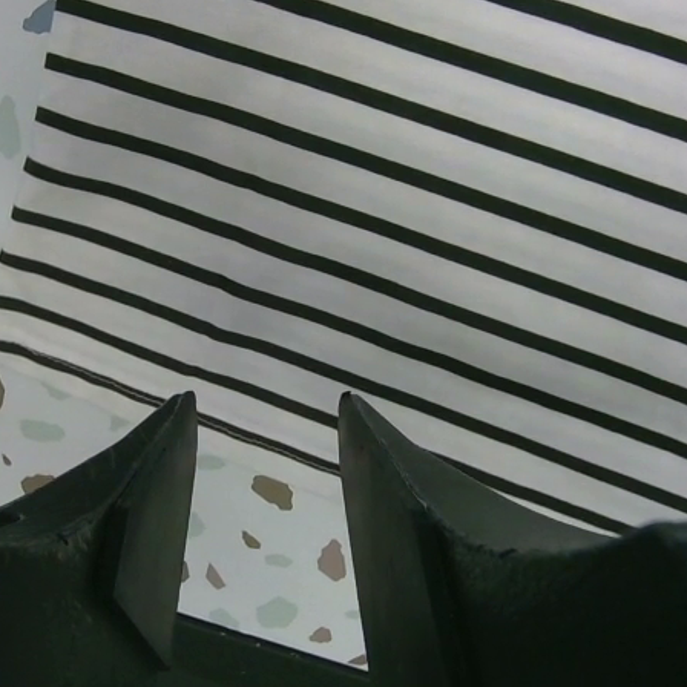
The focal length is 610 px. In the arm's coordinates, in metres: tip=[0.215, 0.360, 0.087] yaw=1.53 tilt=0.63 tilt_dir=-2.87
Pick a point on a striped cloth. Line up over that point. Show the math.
Striped cloth: at (445, 190)
Where the gripper would land: (313, 329)
Error right in the image ~ 0.042 m
Error up in the image ~ 0.051 m
Image right, in the arm's axes = (cos(yaw), sin(yaw)) = (cos(1.53), sin(1.53)) = (0.041, 0.999)
Image up, in the arm's axes = (-sin(yaw), cos(yaw)) = (-0.999, 0.041)
Move = error right * image right + error up * image up = 0.042 * (0.041, 0.999) + 0.051 * (-0.999, 0.041) = (-0.049, 0.044) m
New position = tip + move = (0.215, 0.360) + (-0.049, 0.044) = (0.166, 0.404) m
Length of the move = sqrt((-0.049)**2 + 0.044**2) = 0.066 m
Already lined up (within 0.02 m)? 0.066 >= 0.02, so no
